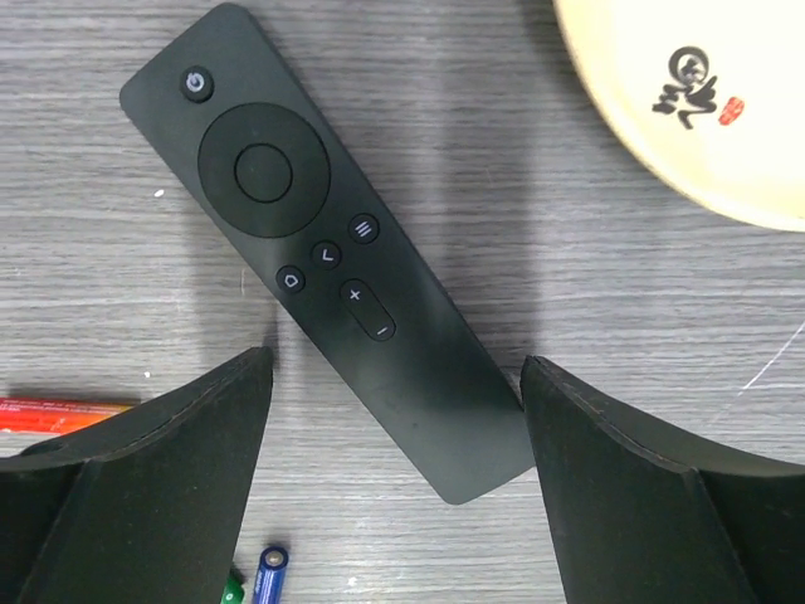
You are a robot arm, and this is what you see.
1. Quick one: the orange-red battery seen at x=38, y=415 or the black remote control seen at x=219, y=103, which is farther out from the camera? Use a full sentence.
Between the orange-red battery seen at x=38, y=415 and the black remote control seen at x=219, y=103, the one that lies farther from the camera is the orange-red battery.
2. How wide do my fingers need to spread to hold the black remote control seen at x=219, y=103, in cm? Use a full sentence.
The true width of the black remote control seen at x=219, y=103 is 3.8 cm.
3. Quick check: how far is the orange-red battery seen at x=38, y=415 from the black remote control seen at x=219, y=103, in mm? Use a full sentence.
The straight-line distance between the orange-red battery seen at x=38, y=415 and the black remote control seen at x=219, y=103 is 111 mm.
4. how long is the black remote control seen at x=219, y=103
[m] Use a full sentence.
The estimate for the length of the black remote control seen at x=219, y=103 is 0.150 m.
